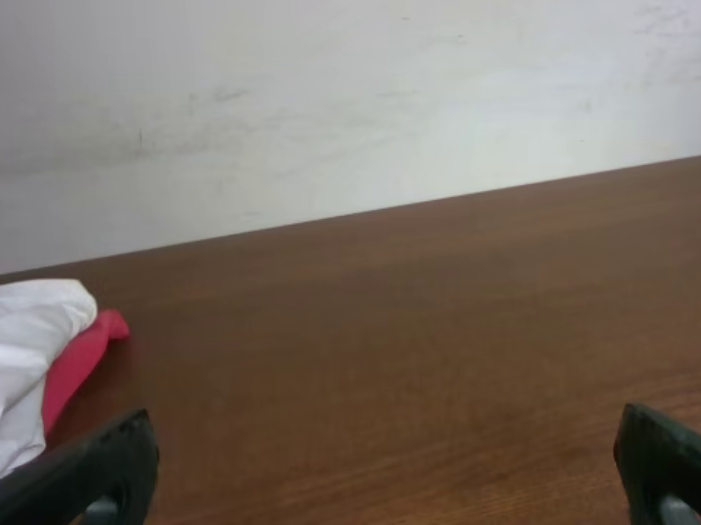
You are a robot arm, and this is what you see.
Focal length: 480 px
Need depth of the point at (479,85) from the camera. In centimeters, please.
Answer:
58.0cm
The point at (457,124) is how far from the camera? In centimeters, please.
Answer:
59.8cm
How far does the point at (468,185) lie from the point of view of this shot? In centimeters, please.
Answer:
63.7cm
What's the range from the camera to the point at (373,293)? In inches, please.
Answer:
18.1in
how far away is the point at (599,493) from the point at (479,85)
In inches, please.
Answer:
19.0in
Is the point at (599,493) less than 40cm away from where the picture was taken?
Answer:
yes
